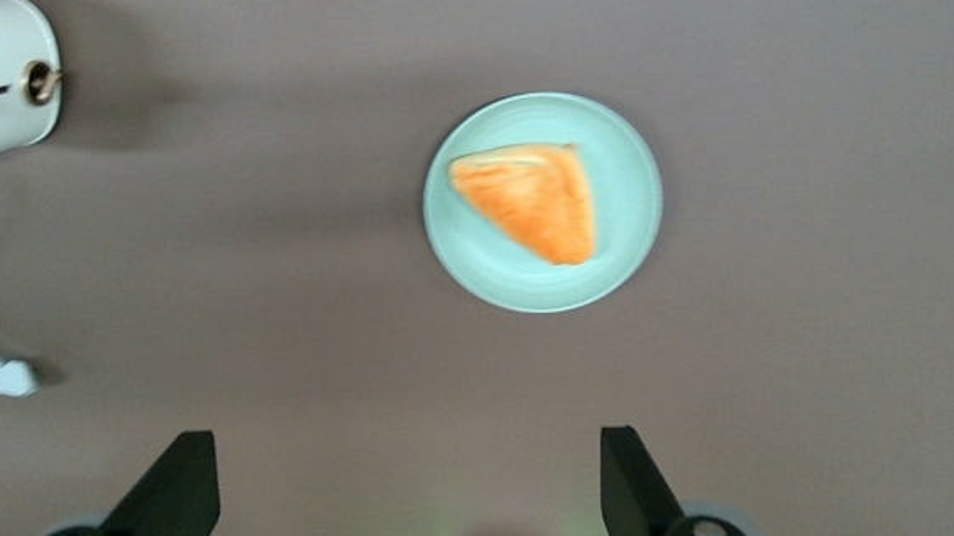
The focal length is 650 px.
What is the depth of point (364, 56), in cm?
55.5
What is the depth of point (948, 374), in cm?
60.3
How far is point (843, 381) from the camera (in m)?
0.613
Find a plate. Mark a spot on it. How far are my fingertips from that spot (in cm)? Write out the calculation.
Where the fingertips would meet: at (415, 422), depth ≈ 15.5 cm
Plate: at (487, 264), depth ≈ 59.1 cm
Ahead = object depth - fingertip depth = 59.1 - 15.5 = 43.6 cm
Right of the fingertips ≈ 3.9 cm
Down from the fingertips ≈ 0.6 cm
Total distance = √(ahead² + right² + down²) = √(43.6² + 3.9² + 0.6²) = 43.8 cm
